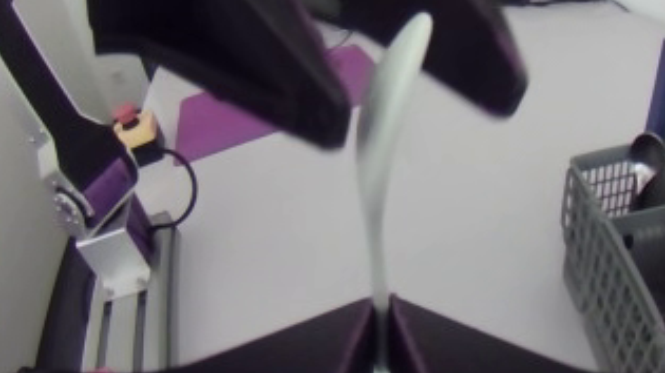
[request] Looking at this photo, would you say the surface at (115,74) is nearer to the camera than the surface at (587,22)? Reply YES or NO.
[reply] NO
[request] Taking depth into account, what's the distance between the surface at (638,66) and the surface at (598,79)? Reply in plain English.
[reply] A string stretched from the surface at (638,66) to the surface at (598,79) would measure 9.0 cm.
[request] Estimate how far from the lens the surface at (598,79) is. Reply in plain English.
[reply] The camera is separated from the surface at (598,79) by 61.2 cm.
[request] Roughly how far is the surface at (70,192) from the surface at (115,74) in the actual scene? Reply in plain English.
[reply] The distance separating the surface at (70,192) and the surface at (115,74) is roughly 273.9 cm.
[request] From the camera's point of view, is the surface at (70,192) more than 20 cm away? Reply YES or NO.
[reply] YES
